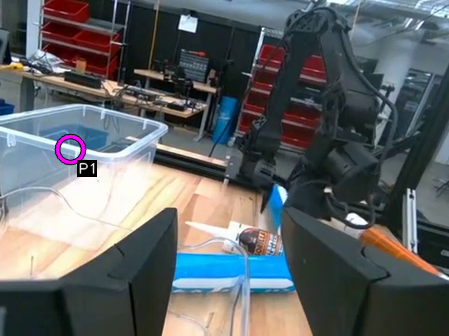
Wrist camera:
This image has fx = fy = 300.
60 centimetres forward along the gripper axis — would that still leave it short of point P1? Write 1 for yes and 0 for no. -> 0
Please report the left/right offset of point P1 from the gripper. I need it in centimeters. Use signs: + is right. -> -16.6
